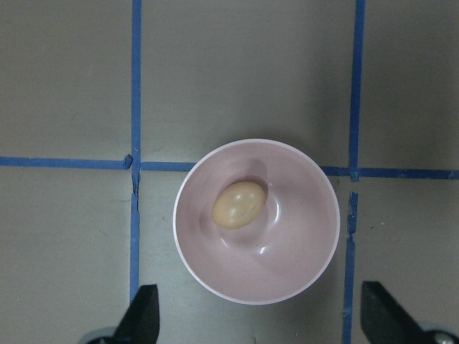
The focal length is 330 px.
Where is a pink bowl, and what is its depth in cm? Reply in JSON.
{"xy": [262, 263], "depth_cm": 34.9}
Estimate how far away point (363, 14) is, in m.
0.352
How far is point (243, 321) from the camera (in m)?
0.375
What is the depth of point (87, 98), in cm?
36.3
